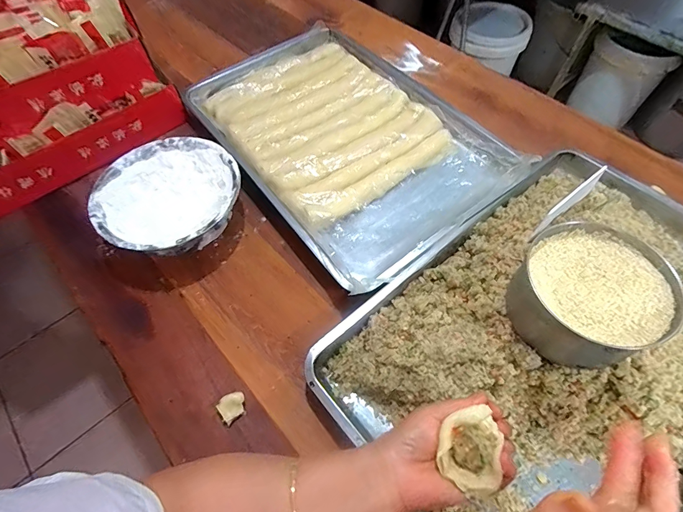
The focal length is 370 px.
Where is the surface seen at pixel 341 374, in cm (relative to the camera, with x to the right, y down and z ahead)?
(0.0, 15.4, 48.0)

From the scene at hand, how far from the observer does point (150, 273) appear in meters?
0.601

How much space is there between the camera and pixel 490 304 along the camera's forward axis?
439 millimetres

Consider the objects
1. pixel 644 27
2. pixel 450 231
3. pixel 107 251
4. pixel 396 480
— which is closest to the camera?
pixel 396 480

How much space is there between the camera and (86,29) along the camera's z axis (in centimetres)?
61.3

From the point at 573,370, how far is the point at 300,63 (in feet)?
2.519

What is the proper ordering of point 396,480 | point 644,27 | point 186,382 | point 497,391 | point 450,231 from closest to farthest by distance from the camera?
point 396,480 → point 497,391 → point 186,382 → point 450,231 → point 644,27

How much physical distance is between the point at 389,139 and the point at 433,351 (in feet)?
1.339

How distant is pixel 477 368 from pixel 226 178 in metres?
0.480

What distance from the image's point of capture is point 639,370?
0.399 metres

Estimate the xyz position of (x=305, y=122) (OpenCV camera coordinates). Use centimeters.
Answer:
(-7.2, -26.4, 72.8)

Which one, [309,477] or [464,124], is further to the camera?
[464,124]

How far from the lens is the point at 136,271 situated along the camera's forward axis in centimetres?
60.5

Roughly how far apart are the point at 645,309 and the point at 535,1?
1773 mm

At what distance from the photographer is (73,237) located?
0.641 meters

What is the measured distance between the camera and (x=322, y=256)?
1.793 ft

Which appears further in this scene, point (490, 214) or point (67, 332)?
point (67, 332)

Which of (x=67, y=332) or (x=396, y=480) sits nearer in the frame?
(x=396, y=480)

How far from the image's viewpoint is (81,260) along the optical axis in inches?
24.49

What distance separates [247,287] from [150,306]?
0.484ft

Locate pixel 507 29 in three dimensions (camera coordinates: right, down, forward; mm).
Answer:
(648, -882, 1435)

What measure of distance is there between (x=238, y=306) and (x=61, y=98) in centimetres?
49.2

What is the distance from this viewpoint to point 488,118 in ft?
2.568
